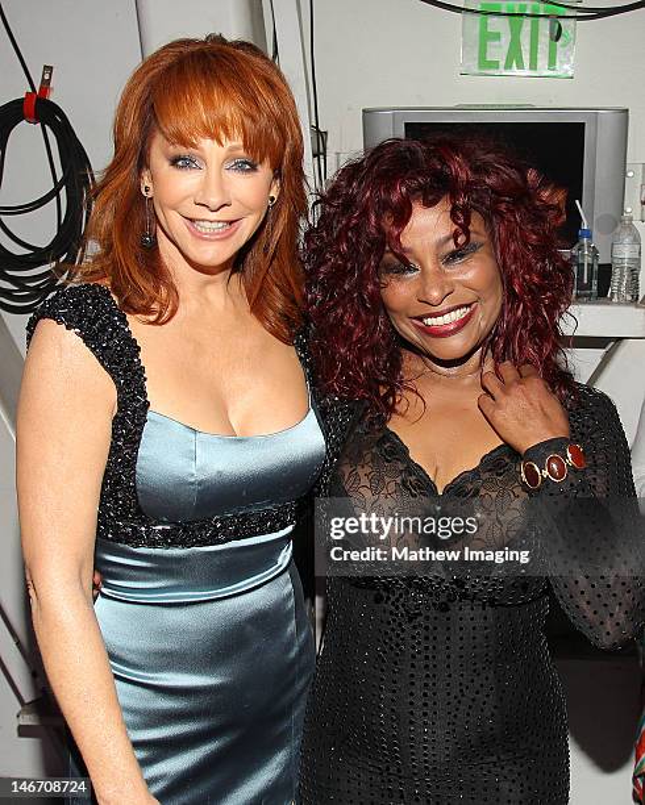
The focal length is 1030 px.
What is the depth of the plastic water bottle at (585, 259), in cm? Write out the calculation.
Endpoints: (585, 227), (585, 300)
Physical size ≈ 19.5 cm
Apparent size = 300 − 227 = 73 px
Depth = focal length × physical size ÷ apparent size = 1030 × 19.5 ÷ 73 = 275.1 cm
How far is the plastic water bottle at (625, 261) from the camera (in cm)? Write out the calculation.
Endpoints: (628, 208), (623, 303)
Physical size ≈ 25.9 cm
Apparent size = √((628 − 623)² + (303 − 208)²) = 95 px
Depth = focal length × physical size ÷ apparent size = 1030 × 25.9 ÷ 95 = 280.8 cm
